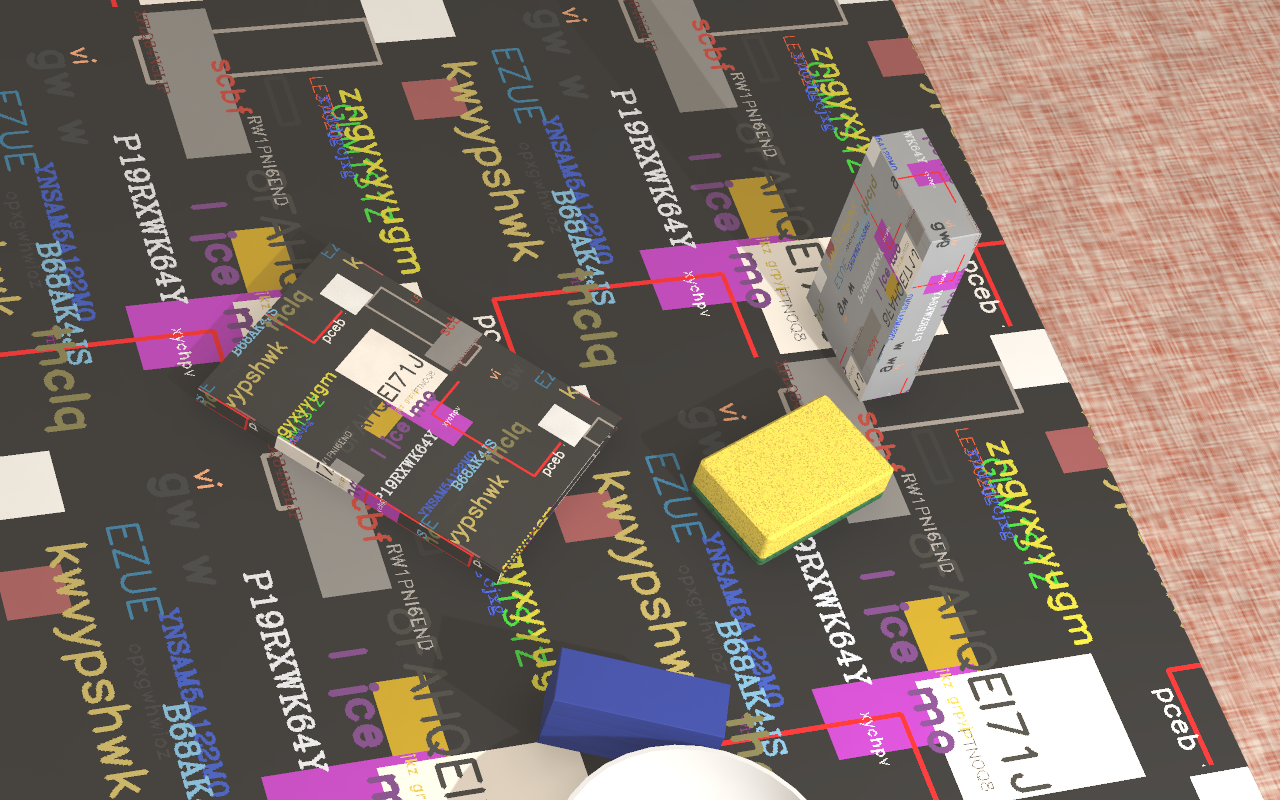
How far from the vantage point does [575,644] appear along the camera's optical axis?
7.078 feet

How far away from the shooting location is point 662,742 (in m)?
2.092

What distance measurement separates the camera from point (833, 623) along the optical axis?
221.1 cm

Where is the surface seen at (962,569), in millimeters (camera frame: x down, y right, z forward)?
(109, 207, 2260)

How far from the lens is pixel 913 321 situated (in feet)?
7.439

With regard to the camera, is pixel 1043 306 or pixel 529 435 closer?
pixel 529 435

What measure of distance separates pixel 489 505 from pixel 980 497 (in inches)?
13.18

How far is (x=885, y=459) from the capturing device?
2.263m

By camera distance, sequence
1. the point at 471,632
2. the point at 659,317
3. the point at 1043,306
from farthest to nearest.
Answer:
the point at 1043,306 > the point at 659,317 > the point at 471,632

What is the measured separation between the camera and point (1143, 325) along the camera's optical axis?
3.301m

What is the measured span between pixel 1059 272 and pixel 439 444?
4.045 feet

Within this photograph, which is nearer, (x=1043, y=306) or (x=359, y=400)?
(x=359, y=400)

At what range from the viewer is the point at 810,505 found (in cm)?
222.4

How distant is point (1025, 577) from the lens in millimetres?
2268

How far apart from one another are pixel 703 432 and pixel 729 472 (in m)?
0.062

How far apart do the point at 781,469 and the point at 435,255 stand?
10.95 inches

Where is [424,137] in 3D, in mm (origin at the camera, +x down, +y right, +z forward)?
(-178, -146, 2382)
